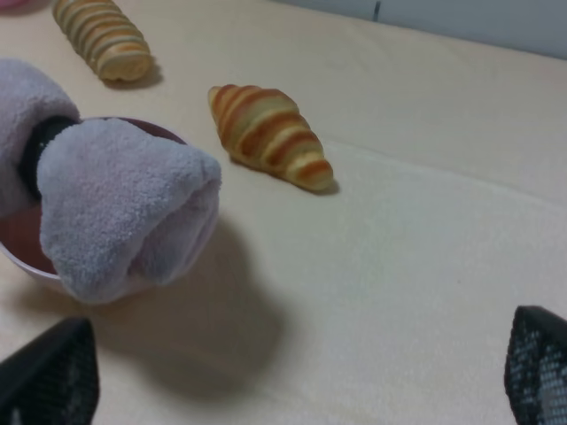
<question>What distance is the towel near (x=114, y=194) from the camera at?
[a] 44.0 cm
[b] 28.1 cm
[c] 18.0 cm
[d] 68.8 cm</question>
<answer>b</answer>
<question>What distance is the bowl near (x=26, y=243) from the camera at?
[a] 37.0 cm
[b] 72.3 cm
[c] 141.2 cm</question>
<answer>a</answer>
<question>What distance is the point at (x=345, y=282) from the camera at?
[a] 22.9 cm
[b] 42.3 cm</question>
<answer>b</answer>
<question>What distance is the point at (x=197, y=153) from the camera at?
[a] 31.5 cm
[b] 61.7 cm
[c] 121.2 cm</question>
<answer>a</answer>
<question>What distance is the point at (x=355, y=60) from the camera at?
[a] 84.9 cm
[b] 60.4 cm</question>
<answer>b</answer>
